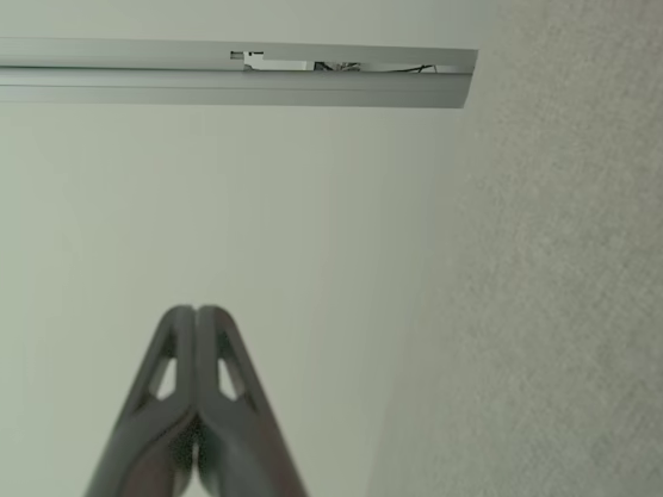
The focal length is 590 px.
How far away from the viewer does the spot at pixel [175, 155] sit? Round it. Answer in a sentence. Along the camera's viewing axis, the spot at pixel [175, 155] is 27 inches out.
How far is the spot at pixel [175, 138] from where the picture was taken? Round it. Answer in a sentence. The distance between the lens and the spot at pixel [175, 138] is 27 inches.
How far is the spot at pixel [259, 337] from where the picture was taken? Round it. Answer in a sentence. The camera sees the spot at pixel [259, 337] at a depth of 33 inches.
